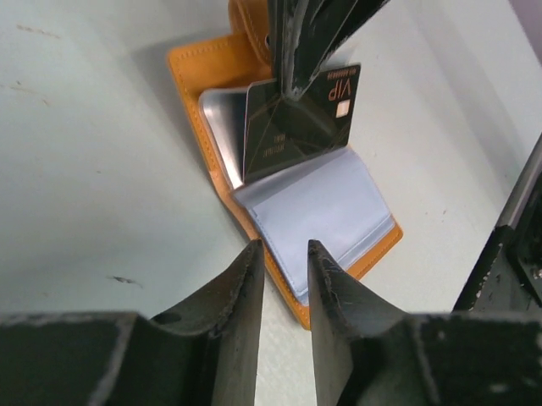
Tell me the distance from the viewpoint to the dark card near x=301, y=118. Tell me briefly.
The camera is 195 mm from the dark card near x=301, y=118.
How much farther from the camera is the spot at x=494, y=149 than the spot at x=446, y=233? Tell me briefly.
77 mm.
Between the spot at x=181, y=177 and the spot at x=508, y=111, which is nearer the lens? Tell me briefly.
The nearer one is the spot at x=181, y=177.
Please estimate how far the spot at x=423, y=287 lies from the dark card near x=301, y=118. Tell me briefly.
Straight line: 157 mm.
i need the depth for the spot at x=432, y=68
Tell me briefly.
Maybe 334 mm.
